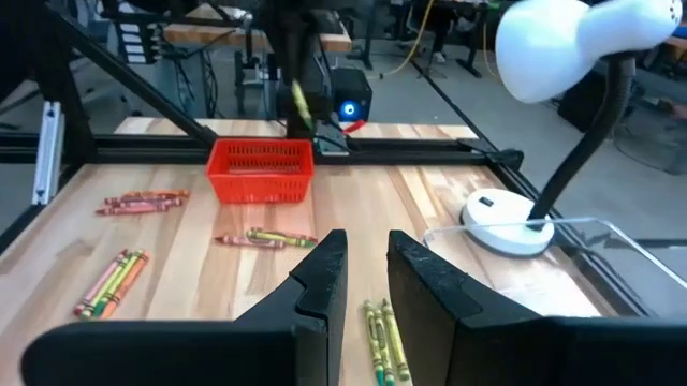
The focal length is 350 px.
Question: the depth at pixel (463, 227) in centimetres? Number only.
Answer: 51.5

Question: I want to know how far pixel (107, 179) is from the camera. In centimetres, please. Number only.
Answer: 54.7

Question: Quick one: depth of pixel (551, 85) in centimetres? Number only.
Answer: 42.0

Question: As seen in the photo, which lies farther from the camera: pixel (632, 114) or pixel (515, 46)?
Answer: pixel (632, 114)

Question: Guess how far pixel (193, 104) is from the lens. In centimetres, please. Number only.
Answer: 170.3

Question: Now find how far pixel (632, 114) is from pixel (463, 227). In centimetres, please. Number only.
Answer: 383.0

